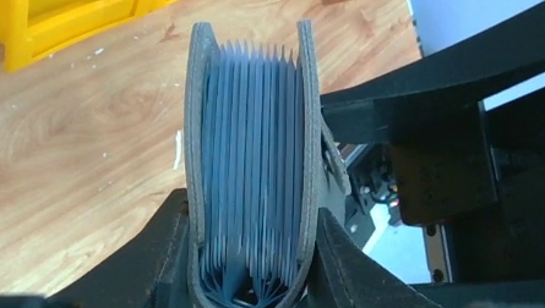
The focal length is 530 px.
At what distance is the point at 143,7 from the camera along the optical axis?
1.248 feet

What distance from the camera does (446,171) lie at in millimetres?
218

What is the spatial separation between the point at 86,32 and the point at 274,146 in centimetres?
27.4

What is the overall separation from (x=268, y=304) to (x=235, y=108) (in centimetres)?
4.5

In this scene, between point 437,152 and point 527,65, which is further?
point 437,152

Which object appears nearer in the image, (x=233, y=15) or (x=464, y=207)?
(x=464, y=207)

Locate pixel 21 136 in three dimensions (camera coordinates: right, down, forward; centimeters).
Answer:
(-16.7, -1.2, 34.5)

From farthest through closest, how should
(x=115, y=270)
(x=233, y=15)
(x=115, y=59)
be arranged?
1. (x=233, y=15)
2. (x=115, y=59)
3. (x=115, y=270)

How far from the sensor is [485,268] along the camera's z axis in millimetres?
206

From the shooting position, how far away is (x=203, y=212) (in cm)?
11.6

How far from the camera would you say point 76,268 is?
37.4 cm

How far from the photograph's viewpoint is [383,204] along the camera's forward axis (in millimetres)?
738

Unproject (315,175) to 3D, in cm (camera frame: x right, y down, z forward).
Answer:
(0.9, 0.5, 11.5)

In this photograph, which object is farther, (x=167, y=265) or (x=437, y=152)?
(x=437, y=152)

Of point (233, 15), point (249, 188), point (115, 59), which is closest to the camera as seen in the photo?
point (249, 188)

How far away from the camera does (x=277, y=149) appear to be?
0.119 metres

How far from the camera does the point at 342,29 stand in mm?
679

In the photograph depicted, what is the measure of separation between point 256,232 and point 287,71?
0.123 ft

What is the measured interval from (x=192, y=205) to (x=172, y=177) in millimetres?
337

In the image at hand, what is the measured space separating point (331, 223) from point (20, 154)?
0.290 meters

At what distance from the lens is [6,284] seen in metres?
0.335

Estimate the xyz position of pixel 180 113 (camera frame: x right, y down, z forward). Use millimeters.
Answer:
(-80, -36, 457)

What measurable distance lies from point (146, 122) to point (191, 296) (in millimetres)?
362
